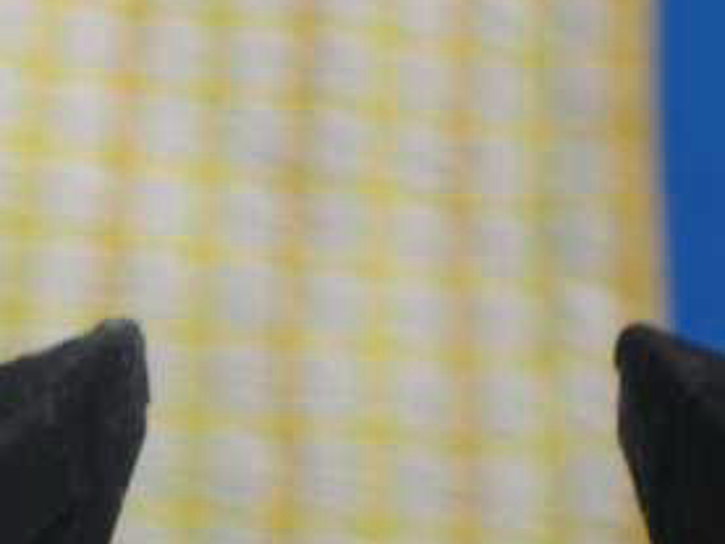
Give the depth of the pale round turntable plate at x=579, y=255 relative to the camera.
Not visible
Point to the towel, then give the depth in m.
x=213, y=213, 0.248 meters
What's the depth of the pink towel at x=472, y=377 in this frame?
No pink towel in view
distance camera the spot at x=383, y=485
0.239 meters
